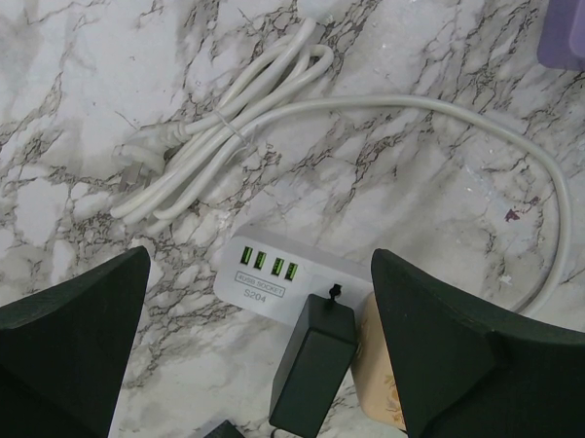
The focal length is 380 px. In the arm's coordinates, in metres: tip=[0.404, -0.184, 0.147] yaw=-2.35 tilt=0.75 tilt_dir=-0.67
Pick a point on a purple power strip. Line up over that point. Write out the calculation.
Purple power strip: at (562, 43)
Going straight down, the gripper lands at: (285, 213)
Gap right in the image ≈ 0.163 m
Gap up in the image ≈ 0.104 m
Image right, in the arm's axes = (cos(yaw), sin(yaw)) = (cos(-2.35), sin(-2.35)) = (-0.703, -0.711)
Image up, in the arm's axes = (-sin(yaw), cos(yaw)) = (0.711, -0.703)
Move = gap right · image right + gap up · image up = 0.163 · (-0.703, -0.711) + 0.104 · (0.711, -0.703) = (-0.041, -0.189) m
Goal = tip + move = (0.404, -0.184) + (-0.041, -0.189) = (0.363, -0.373) m
Length of the move = √((-0.041)² + (-0.189)²) = 0.193 m
Lined up before the move (within 0.02 m)? 0.193 ≥ 0.02, so no
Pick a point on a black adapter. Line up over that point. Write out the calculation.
Black adapter: at (322, 347)
Going straight down, the gripper lands at: (285, 213)
Gap right in the image ≈ 0.026 m
Gap up in the image ≈ -0.065 m
Image right, in the arm's axes = (cos(yaw), sin(yaw)) = (cos(-2.35), sin(-2.35)) = (-0.703, -0.711)
Image up, in the arm's axes = (-sin(yaw), cos(yaw)) = (0.711, -0.703)
Move = gap right · image right + gap up · image up = 0.026 · (-0.703, -0.711) + (-0.065) · (0.711, -0.703) = (-0.064, 0.027) m
Goal = tip + move = (0.404, -0.184) + (-0.064, 0.027) = (0.340, -0.157) m
Length of the move = √((-0.064)² + 0.027²) = 0.069 m
Lined up before the move (within 0.02 m)? 0.069 ≥ 0.02, so no
